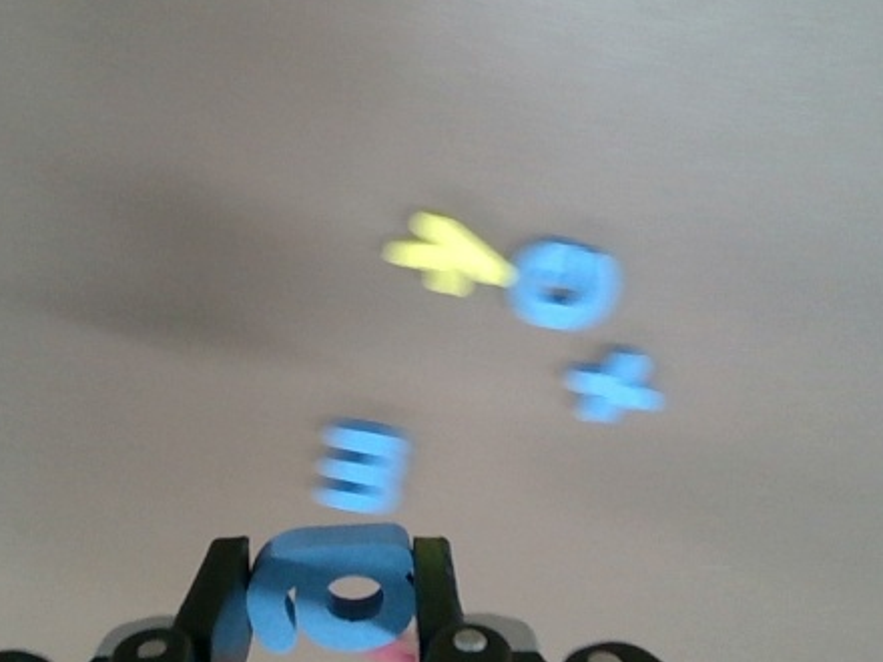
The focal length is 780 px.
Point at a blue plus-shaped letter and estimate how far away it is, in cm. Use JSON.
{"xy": [609, 388], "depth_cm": 28.0}
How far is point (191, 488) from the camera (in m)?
0.307
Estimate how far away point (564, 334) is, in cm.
27.6
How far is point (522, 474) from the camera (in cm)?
29.9
